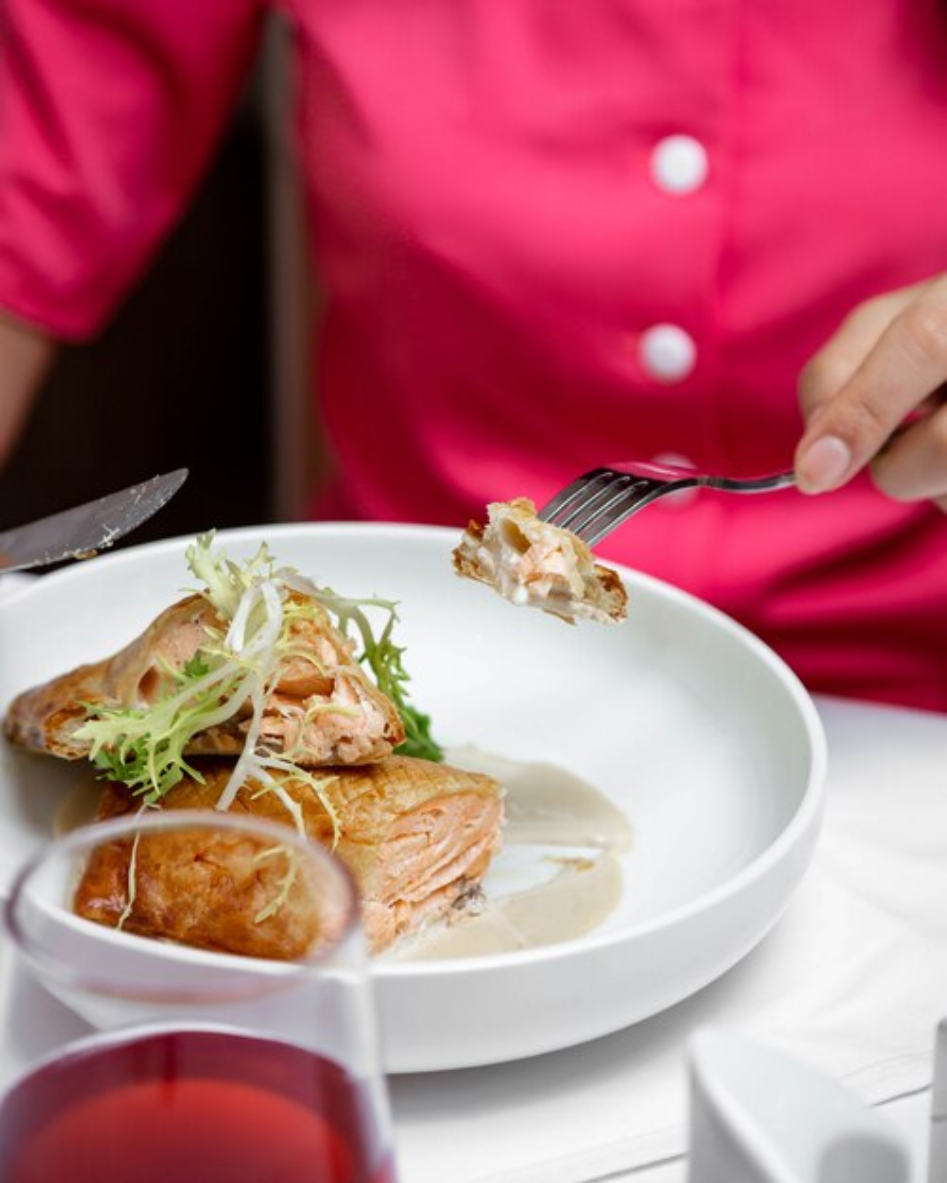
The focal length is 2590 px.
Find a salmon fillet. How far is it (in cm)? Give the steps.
Pixel: (377, 843)
Edges: (78, 896), (501, 821)
Span in the image = √((501 - 78)² + (896 - 821)²) = 430 px
True span ≈ 11.1 cm
Distance from the camera = focal length × true span / span in the image = 2590 × 11.1 / 430 = 66.9 cm
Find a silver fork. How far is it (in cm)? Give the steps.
Pixel: (636, 494)
Edges: (539, 511), (792, 473)
Span in the image = √((792 - 539)² + (511 - 473)²) = 256 px
True span ≈ 7.4 cm
Distance from the camera = focal length × true span / span in the image = 2590 × 7.4 / 256 = 74.9 cm
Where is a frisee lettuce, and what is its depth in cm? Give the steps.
Pixel: (242, 685)
Edges: (95, 760), (394, 605)
Span in the image = √((394 - 95)² + (760 - 605)²) = 337 px
True span ≈ 8.9 cm
Distance from the camera = focal length × true span / span in the image = 2590 × 8.9 / 337 = 68.4 cm
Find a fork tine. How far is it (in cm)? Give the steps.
Pixel: (611, 511)
Edges: (579, 535), (649, 480)
Span in the image = √((649 - 579)² + (535 - 480)²) = 89 px
True span ≈ 2.5 cm
Distance from the camera = focal length × true span / span in the image = 2590 × 2.5 / 89 = 72.8 cm
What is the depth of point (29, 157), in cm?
95.4
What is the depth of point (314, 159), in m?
0.92
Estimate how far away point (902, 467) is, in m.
0.75
